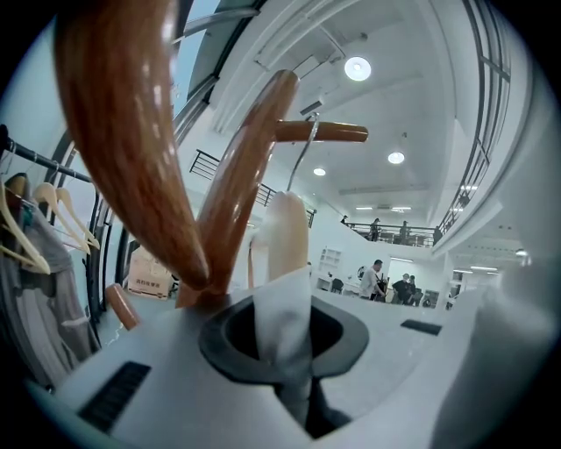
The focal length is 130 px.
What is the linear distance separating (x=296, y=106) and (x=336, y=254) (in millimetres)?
5672

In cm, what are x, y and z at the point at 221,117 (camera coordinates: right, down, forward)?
(-176.1, -318.6, 322.9)

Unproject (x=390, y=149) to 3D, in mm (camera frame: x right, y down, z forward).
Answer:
(4113, -2699, 3674)

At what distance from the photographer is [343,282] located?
4.56 metres

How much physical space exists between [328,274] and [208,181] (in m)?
5.87

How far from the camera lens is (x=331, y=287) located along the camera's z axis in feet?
15.65

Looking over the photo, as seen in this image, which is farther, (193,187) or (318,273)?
(318,273)

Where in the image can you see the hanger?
[287,231]

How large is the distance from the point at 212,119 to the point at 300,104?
2.70 m

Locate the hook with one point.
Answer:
(311, 136)

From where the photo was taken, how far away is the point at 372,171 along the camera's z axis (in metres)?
5.10

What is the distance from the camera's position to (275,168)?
5463mm

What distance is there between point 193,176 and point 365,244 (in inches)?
267.02

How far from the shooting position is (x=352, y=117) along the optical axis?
320.1 cm

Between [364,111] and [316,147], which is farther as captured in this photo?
[316,147]

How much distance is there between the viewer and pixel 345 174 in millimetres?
6002

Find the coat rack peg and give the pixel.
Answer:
[332,132]

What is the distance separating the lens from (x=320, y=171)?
546.8 cm

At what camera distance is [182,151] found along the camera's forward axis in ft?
8.34

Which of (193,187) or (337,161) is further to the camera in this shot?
(337,161)
